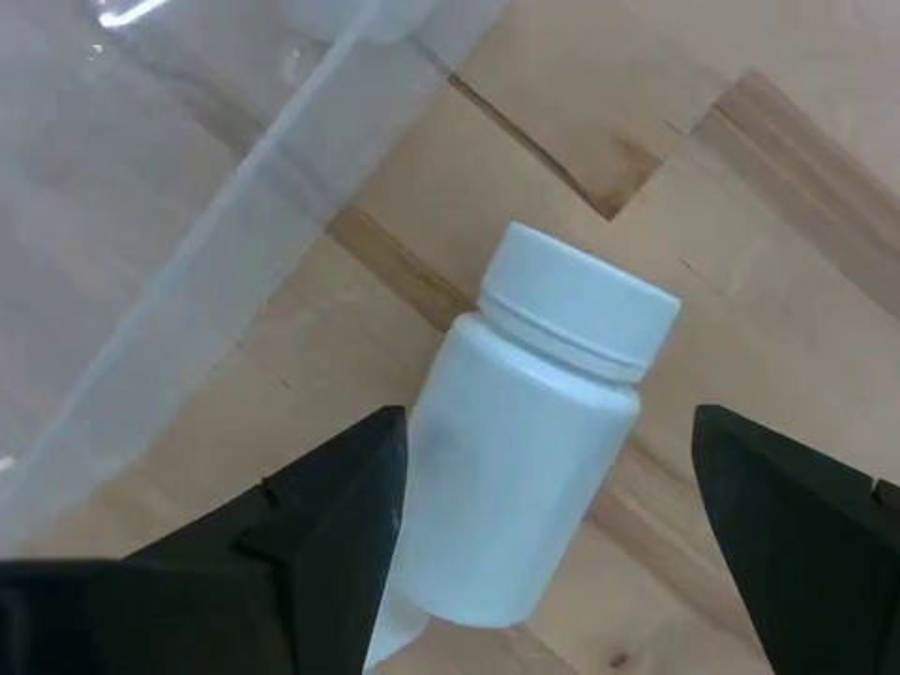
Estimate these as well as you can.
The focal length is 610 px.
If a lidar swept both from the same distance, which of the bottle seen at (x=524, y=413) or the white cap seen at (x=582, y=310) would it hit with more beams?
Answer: the bottle
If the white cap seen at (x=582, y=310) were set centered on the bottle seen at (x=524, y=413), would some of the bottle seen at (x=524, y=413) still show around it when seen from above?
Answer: yes
